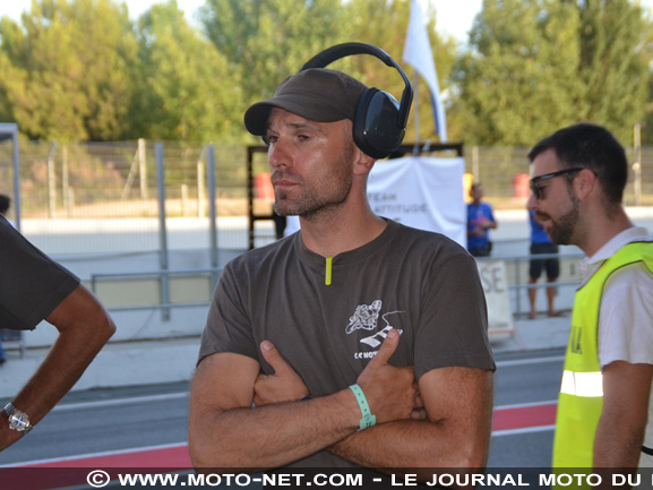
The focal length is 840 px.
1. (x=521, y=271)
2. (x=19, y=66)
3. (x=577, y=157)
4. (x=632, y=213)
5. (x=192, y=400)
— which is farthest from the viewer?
(x=19, y=66)

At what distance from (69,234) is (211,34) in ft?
124

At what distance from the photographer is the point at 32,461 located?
6.78 metres

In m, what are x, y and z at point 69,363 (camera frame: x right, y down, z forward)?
(-0.84, 0.39, 2.75)

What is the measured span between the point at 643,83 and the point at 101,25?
103ft

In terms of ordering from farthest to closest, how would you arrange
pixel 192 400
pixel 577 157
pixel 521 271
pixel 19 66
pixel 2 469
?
1. pixel 19 66
2. pixel 521 271
3. pixel 2 469
4. pixel 577 157
5. pixel 192 400

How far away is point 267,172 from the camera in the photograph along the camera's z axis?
48.9 ft

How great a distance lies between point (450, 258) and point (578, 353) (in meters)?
0.72

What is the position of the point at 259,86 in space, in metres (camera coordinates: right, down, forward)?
(-3.60, -8.54, 45.18)

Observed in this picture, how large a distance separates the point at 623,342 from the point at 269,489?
1.14 meters

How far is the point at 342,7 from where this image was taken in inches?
1833

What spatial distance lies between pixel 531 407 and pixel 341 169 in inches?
253

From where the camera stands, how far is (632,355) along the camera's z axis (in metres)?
2.49

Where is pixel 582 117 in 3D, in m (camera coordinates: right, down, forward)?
(14.70, -7.35, 48.05)

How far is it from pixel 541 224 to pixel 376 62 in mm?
48364

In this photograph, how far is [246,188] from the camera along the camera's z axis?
12.9m

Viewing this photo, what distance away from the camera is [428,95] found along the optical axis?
5136 centimetres

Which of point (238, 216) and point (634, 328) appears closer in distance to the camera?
point (634, 328)

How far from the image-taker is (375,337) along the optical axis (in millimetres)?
2323

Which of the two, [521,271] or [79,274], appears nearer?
[79,274]

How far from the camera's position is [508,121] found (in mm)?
46301

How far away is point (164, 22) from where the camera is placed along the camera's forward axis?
53829mm
